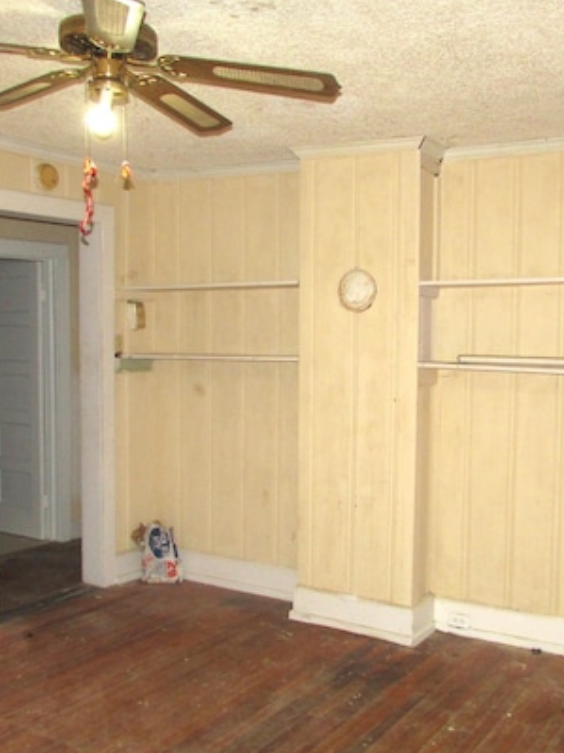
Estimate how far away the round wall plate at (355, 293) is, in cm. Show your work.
Edge pixels: (357, 267), (357, 312)
True span ~ 22.3 cm
Span in the image = 312 - 267 = 45 px
Focal length ~ 810 px
Distance = focal length * true span / span in the image = 810 * 22.3 / 45 = 401.4 cm
